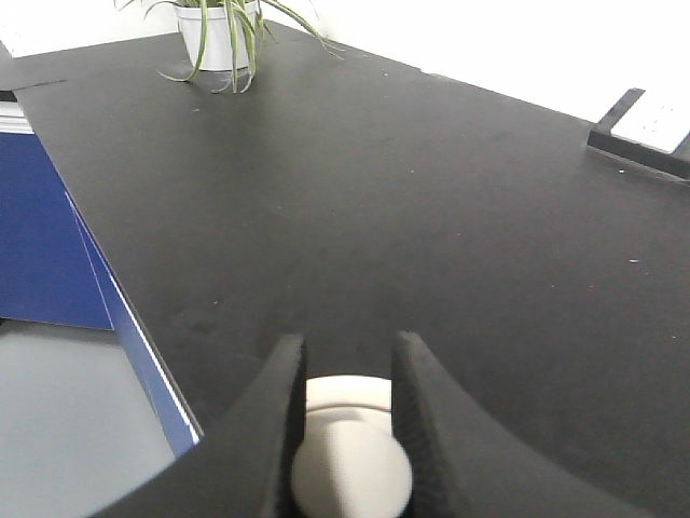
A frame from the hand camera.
The surface at (x=513, y=171) is at a depth of 28.6 inches.
The surface at (x=146, y=253) sits 22.9 inches from the camera.
In this image, the depth of the surface at (x=451, y=274) is roughly 21.0 inches.
When the surface at (x=537, y=177) and the surface at (x=37, y=208) are compared by camera distance, the farther is the surface at (x=37, y=208).
The surface at (x=139, y=444) has a depth from the camera of 49.2 inches.
Seen from the camera, the surface at (x=142, y=181) lies at a depth of 28.5 inches.
